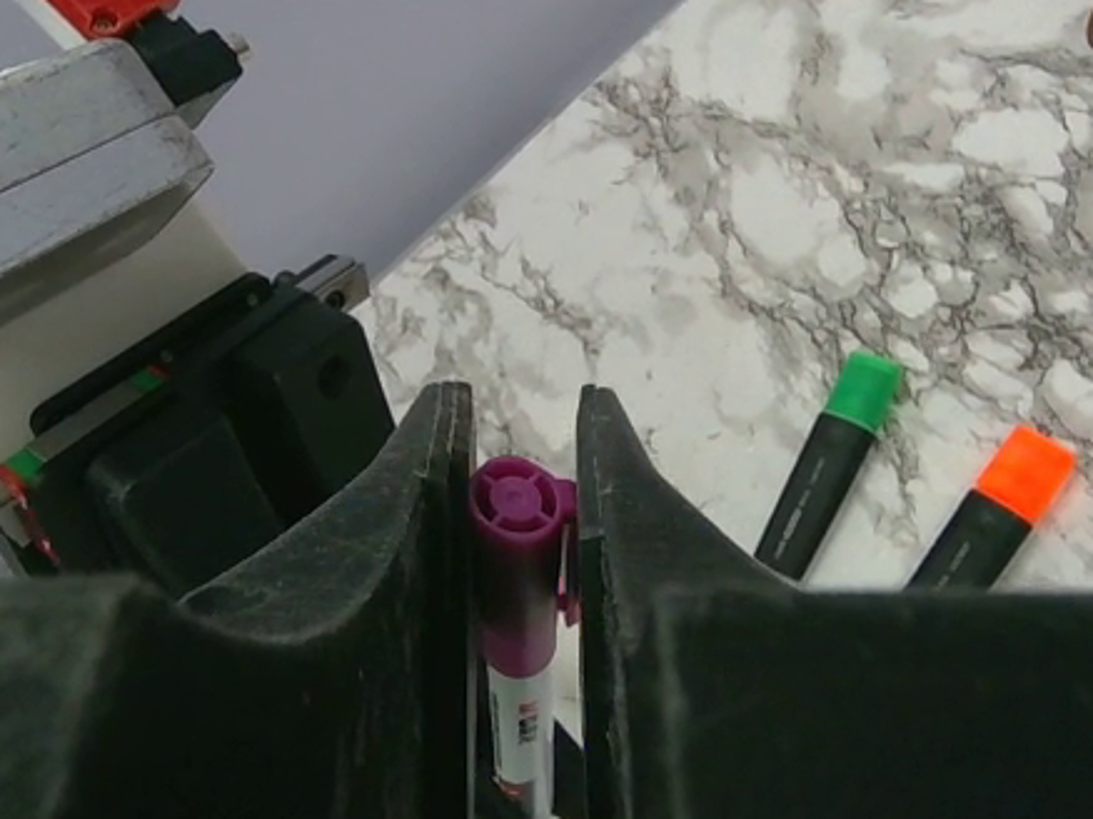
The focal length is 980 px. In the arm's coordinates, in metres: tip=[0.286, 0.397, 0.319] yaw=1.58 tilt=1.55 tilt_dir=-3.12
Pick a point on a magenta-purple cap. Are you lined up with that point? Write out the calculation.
Magenta-purple cap: at (522, 508)
Going straight down, the gripper lands at: (950, 787)
Offset right in the image ≈ 0.010 m, after correcting for the viewing angle (in raw pixels, the point is left of the landing spot)
Offset up in the image ≈ -0.026 m, after correcting for the viewing angle (in raw pixels, the point is above the landing spot)
Image right, in the arm's axes = (cos(yaw), sin(yaw)) = (cos(1.58), sin(1.58)) = (-0.009, 1.000)
Image up, in the arm's axes = (-sin(yaw), cos(yaw)) = (-1.000, -0.009)
Move = offset right * image right + offset up * image up = 0.010 * (-0.009, 1.000) + (-0.026) * (-1.000, -0.009) = (0.026, 0.010) m
New position = tip + move = (0.286, 0.397) + (0.026, 0.010) = (0.312, 0.407) m
Distance to move = sqrt(0.026^2 + 0.010^2) = 0.028 m
Lined up (within 0.02 m)? 0.028 >= 0.02, so no
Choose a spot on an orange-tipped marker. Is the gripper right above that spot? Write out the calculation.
Orange-tipped marker: at (1026, 475)
Going straight down, the gripper lands at: (950, 787)
Offset right in the image ≈ 0.059 m
Offset up in the image ≈ 0.103 m
Image right, in the arm's axes = (cos(yaw), sin(yaw)) = (cos(1.58), sin(1.58)) = (-0.009, 1.000)
Image up, in the arm's axes = (-sin(yaw), cos(yaw)) = (-1.000, -0.009)
Move = offset right * image right + offset up * image up = 0.059 * (-0.009, 1.000) + 0.103 * (-1.000, -0.009) = (-0.104, 0.058) m
New position = tip + move = (0.286, 0.397) + (-0.104, 0.058) = (0.182, 0.455) m
Distance to move = sqrt((-0.104)^2 + 0.058^2) = 0.119 m
Lined up (within 0.02 m)? 0.119 >= 0.02, so no
